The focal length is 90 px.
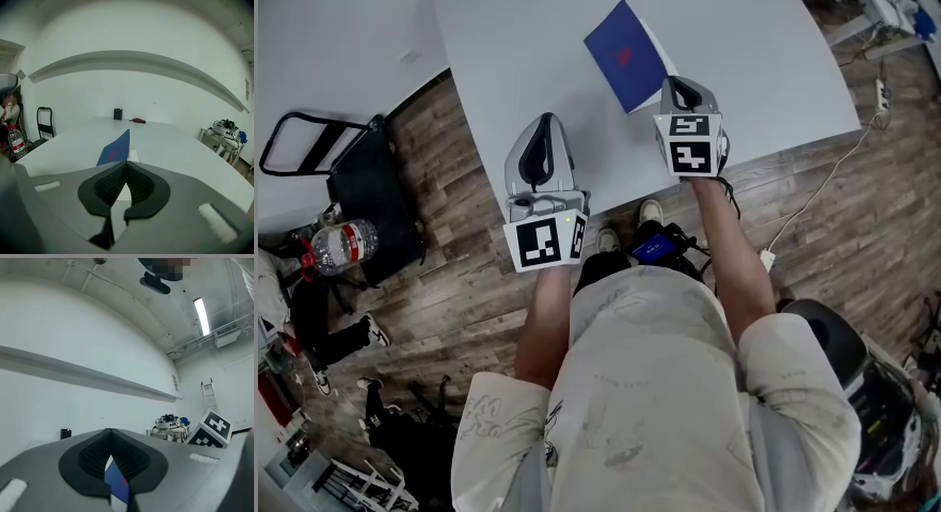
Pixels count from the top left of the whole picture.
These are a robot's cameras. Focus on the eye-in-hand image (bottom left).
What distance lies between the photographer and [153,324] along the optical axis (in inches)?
185.47

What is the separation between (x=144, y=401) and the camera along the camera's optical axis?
340.7cm

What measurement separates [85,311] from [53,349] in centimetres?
201.7

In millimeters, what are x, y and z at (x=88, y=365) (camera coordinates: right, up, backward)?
(-903, 476, -1986)

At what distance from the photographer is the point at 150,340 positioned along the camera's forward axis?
533.4cm

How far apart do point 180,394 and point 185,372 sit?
7.724 feet

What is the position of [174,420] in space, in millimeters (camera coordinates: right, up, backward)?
(1703, -1249, -2959)

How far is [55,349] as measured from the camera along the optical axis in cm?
149.2

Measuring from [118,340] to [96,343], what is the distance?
1031 millimetres

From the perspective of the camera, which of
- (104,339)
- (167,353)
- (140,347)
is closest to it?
(104,339)

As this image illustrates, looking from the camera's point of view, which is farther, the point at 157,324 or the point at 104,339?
the point at 157,324

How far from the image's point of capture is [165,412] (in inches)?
171.01

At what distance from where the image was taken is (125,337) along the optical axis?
3.455m

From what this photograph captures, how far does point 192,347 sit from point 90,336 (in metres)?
8.215

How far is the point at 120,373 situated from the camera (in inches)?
104.33

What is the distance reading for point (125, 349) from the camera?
10.433 ft

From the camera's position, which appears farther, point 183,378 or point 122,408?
point 183,378

